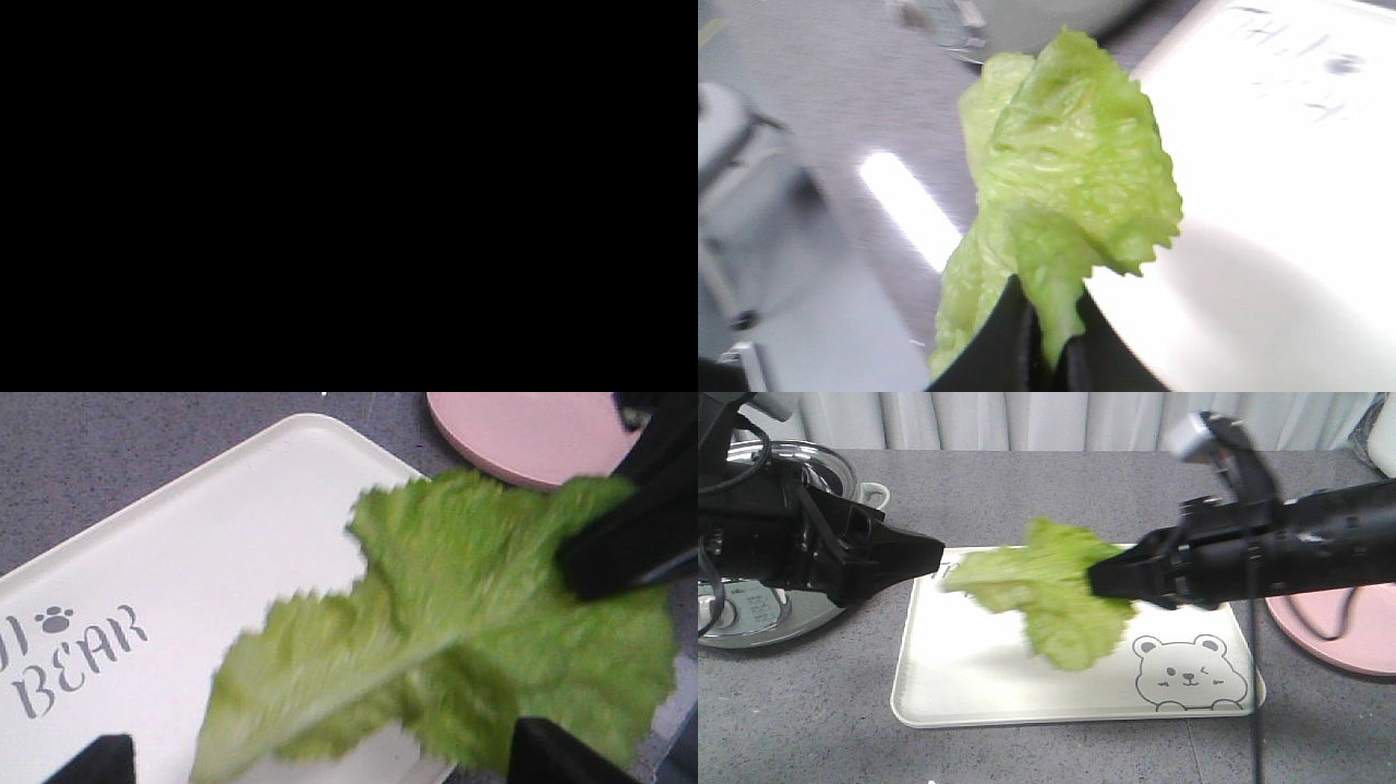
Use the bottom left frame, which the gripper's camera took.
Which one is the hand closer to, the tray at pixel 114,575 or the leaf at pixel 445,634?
the leaf
